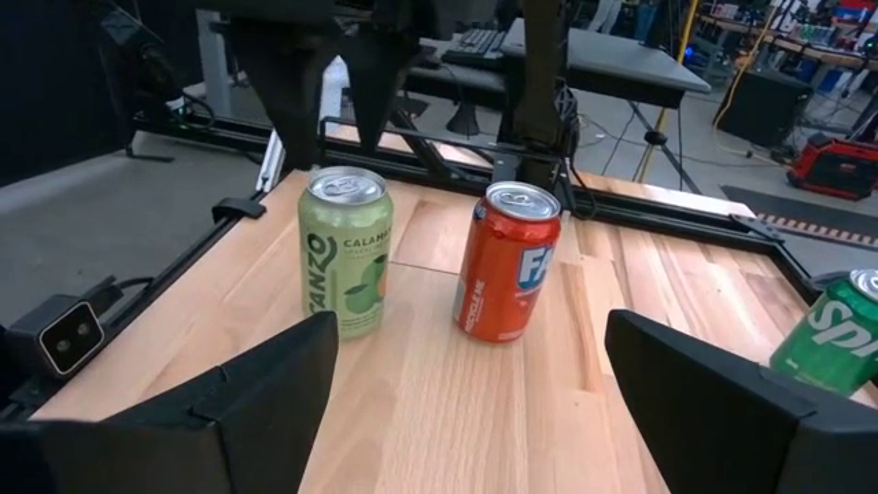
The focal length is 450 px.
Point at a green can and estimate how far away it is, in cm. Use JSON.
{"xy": [346, 205], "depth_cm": 29.0}
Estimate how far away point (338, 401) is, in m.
0.304
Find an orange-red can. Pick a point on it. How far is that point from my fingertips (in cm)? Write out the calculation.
Where the fingertips would meet: pixel (479, 325), depth: about 10.9 cm
Orange-red can: pixel (516, 221), depth: about 30.3 cm
Ahead = object depth - fingertip depth = 30.3 - 10.9 = 19.4 cm
Right of the fingertips: about 4.4 cm
Down from the fingertips: about -3.7 cm
Distance = sqrt(ahead^2 + right^2 + down^2) = sqrt(19.4^2 + 4.4^2 + (-3.7)^2) = 20.2 cm
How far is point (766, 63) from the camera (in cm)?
437.5
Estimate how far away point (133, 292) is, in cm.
43.4
